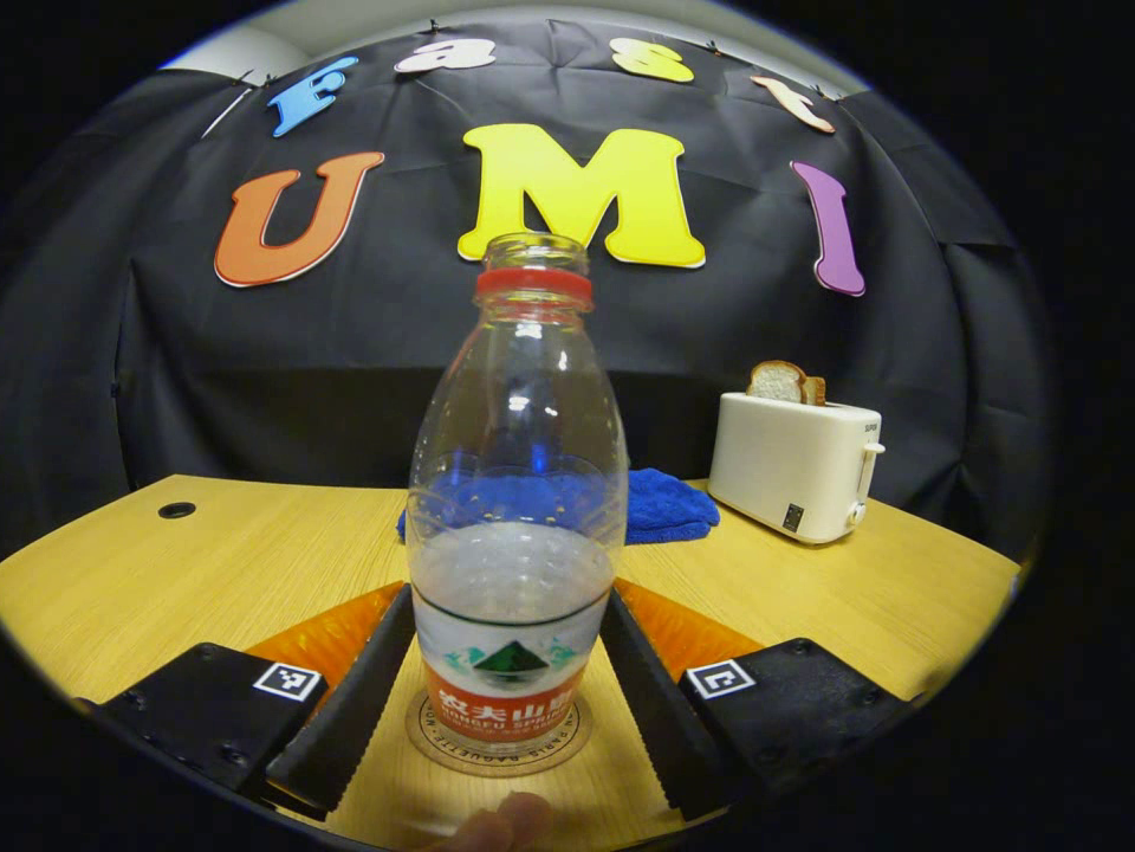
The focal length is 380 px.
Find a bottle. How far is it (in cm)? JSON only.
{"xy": [518, 465], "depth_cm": 8.9}
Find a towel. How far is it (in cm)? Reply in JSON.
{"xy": [670, 510], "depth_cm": 36.3}
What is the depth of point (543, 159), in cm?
41.4
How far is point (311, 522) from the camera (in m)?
0.367
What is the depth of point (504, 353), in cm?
9.4
